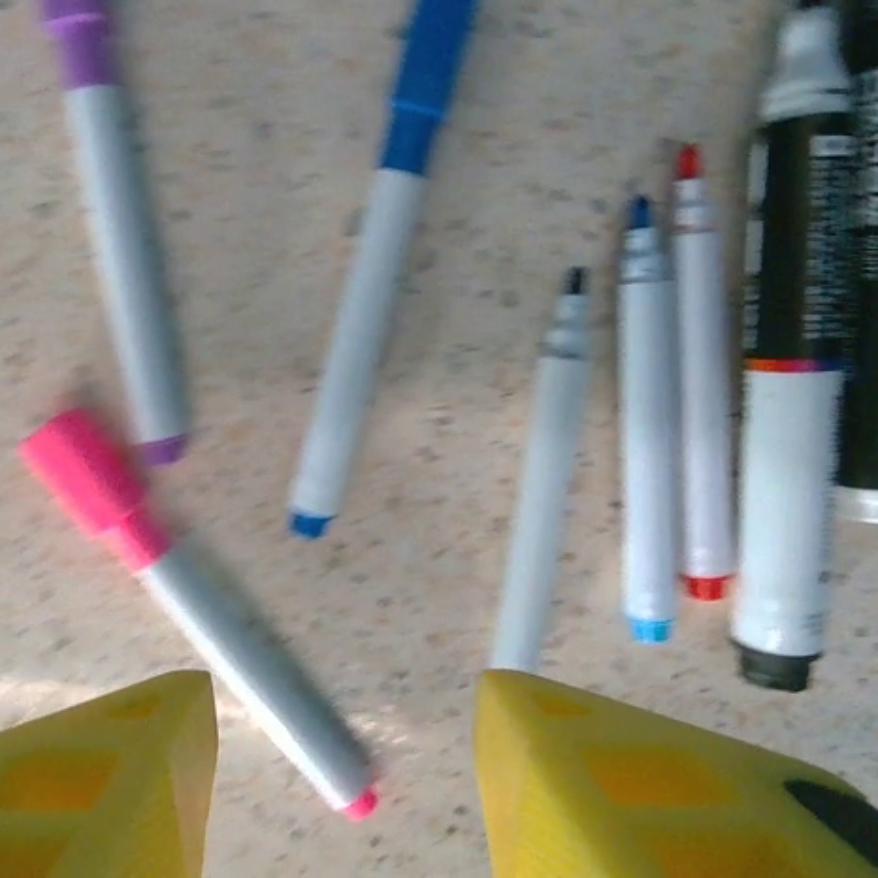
Question: in gripper frame, up/down to the purple pen near <129, 294>?
Answer: 1.2 inches up in the wrist view.

Question: By how much, and which way, is the purple pen near <129, 294> off to the side of the gripper?
Answer: 1.7 inches to the left or so.

Question: Range to the purple pen near <129, 294>?
Answer: I'd say 5.8 inches.

